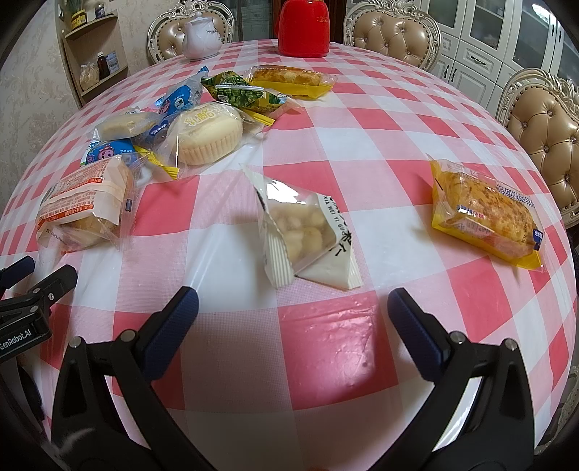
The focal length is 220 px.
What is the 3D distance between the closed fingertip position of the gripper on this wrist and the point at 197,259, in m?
0.06

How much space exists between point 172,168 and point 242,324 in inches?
4.98

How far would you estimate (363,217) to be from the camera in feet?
0.49

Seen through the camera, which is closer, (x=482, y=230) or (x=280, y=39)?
(x=482, y=230)

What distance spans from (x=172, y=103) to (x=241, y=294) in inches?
7.60

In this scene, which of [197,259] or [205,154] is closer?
[197,259]

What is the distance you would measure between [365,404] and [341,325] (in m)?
0.05

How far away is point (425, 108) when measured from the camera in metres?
0.28

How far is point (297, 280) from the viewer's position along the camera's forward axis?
12.0 centimetres

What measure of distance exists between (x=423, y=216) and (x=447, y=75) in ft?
5.84

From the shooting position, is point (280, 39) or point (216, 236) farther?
point (280, 39)

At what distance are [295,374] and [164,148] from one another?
0.18 metres

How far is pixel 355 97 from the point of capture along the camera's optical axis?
278 mm

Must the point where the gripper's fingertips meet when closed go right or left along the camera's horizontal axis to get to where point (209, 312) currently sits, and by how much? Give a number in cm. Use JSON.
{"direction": "left", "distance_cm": 4.6}

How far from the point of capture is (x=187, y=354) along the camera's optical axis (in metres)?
0.09

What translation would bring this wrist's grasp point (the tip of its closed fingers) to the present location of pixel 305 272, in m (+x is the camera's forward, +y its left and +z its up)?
(-0.012, -0.006, 0.013)

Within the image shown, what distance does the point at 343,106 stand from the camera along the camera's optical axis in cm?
25.5

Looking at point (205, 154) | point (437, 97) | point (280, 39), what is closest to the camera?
point (205, 154)

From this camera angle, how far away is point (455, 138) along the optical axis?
229 mm

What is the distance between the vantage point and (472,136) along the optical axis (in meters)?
0.24

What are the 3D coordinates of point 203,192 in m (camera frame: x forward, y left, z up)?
(0.164, 0.069, 0.027)

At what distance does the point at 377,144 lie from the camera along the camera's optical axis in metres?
0.21

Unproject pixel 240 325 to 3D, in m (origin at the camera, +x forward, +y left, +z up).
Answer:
(0.106, 0.027, -0.051)

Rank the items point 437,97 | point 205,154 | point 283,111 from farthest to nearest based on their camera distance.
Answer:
1. point 437,97
2. point 283,111
3. point 205,154

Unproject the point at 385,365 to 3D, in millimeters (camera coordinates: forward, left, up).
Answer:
(92, -48, -71)

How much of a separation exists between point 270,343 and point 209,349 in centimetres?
3.2

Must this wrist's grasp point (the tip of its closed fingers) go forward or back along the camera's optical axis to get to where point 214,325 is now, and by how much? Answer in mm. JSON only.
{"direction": "back", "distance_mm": 25}
